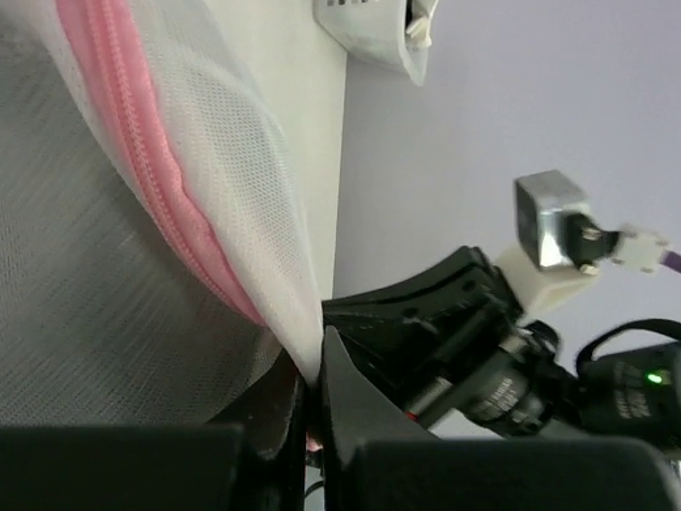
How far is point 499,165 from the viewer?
2.482 ft

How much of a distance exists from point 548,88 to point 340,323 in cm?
58.9

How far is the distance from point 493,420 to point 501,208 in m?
0.53

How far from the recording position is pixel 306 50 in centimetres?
56.8

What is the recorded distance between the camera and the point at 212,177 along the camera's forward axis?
0.10m

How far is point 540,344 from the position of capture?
0.29 metres

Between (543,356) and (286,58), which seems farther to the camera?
(286,58)

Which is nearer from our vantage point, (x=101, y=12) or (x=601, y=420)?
(x=101, y=12)

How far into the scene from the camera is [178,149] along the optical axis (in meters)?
0.10

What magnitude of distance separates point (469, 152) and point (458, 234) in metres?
0.12

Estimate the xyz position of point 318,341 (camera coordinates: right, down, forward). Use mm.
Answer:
(-5, 20, 115)

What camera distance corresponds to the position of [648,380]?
251 millimetres

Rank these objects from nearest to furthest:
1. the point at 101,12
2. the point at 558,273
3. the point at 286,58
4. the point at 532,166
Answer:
the point at 101,12, the point at 558,273, the point at 286,58, the point at 532,166

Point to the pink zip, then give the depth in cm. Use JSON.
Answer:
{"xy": [147, 154], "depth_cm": 9.3}

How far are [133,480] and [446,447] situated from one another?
0.02 metres

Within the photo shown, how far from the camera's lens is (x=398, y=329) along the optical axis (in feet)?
0.91

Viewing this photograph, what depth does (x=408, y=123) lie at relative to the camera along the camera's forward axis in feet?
2.56

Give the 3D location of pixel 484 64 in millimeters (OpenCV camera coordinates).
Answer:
(203, -269, 741)
